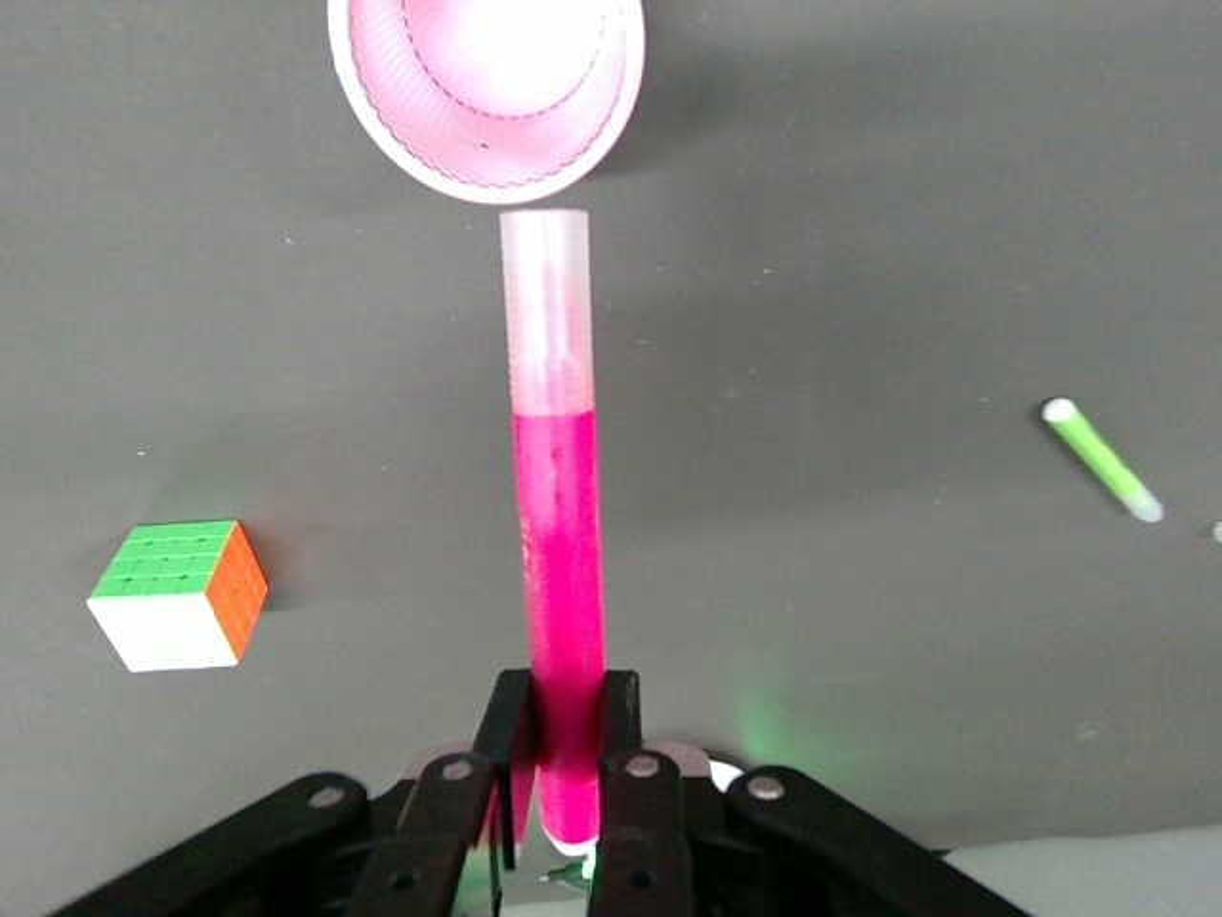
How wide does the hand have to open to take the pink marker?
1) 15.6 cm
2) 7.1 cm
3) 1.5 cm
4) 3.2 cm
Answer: 3) 1.5 cm
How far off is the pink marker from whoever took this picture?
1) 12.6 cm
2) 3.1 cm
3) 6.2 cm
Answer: 1) 12.6 cm
